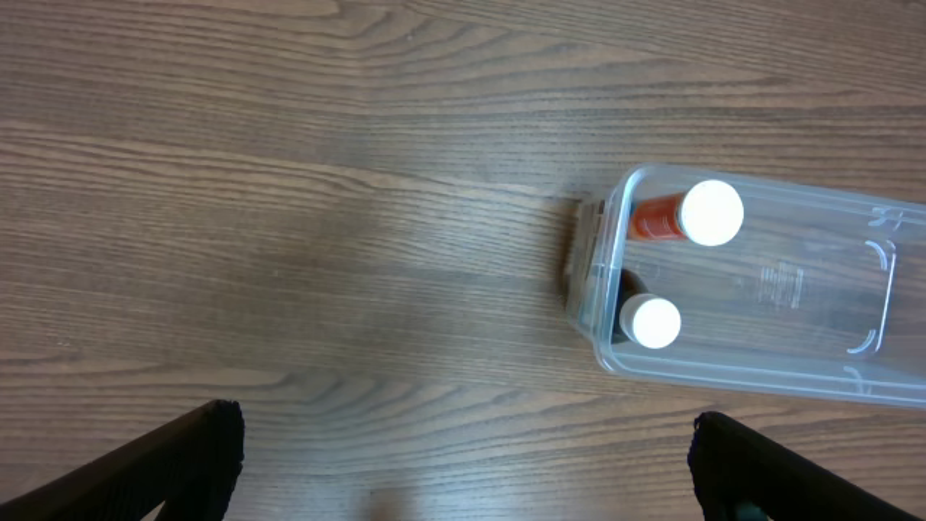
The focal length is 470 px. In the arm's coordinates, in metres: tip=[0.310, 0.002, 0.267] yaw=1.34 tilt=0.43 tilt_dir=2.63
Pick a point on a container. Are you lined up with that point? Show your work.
Container: pixel (799, 298)
Spot straight below the gripper: (418, 290)
Error right in the image ~ 0.333 m
Error up in the image ~ -0.007 m
Image right, in the arm's axes = (cos(yaw), sin(yaw)) = (cos(1.34), sin(1.34)) = (0.229, 0.973)
Image up, in the arm's axes = (-sin(yaw), cos(yaw)) = (-0.973, 0.229)
Move = error right * image right + error up * image up = 0.333 * (0.229, 0.973) + (-0.007) * (-0.973, 0.229) = (0.083, 0.322) m
New position = tip + move = (0.310, 0.002) + (0.083, 0.322) = (0.393, 0.324) m
Distance to move = sqrt(0.083**2 + 0.322**2) = 0.333 m
Lined up (within 0.02 m)? 0.333 >= 0.02, so no
